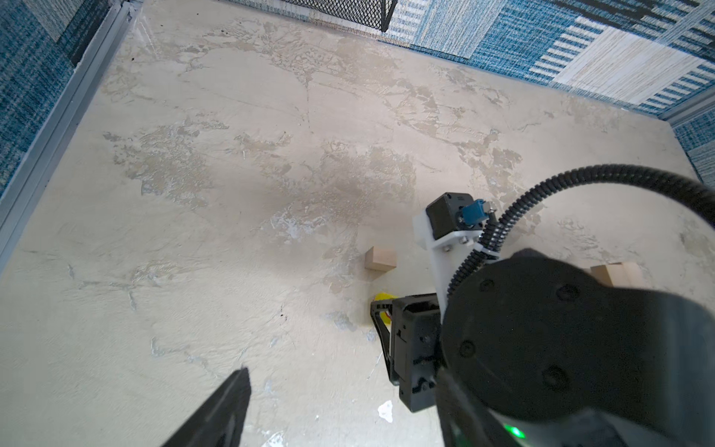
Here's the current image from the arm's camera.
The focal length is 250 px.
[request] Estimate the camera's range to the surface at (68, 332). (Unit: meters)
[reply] Approximately 0.227 meters.
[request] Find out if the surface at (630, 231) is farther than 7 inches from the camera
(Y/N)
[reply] Y
